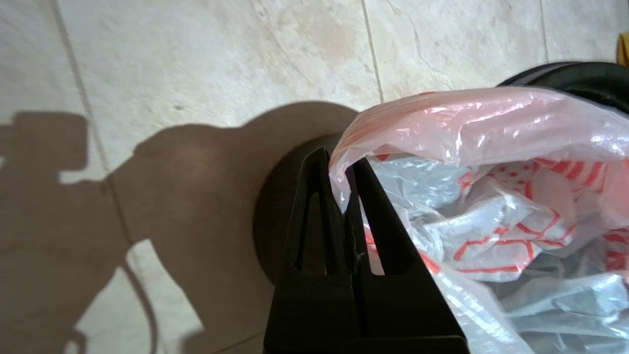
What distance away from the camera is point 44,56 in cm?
30.9

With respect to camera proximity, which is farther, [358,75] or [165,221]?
[358,75]

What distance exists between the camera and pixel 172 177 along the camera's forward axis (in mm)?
362

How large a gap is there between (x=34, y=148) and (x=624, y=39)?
82.1cm

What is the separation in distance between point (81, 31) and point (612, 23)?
29.52 inches

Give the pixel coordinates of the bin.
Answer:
[599, 80]

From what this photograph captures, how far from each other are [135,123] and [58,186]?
8.5 centimetres

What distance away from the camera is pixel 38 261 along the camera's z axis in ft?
1.048

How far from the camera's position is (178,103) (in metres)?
0.359

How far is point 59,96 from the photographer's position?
31.6cm

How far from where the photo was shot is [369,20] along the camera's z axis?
440mm

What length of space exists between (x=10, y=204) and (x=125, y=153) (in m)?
0.099

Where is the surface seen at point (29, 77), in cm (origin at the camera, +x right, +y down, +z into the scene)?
(-23.6, -8.3, 30.6)

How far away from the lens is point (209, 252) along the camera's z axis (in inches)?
15.00

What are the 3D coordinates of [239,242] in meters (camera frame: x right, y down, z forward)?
(-0.078, 0.068, 0.393)

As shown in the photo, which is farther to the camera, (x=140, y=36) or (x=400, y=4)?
(x=400, y=4)

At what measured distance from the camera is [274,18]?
39.2 cm
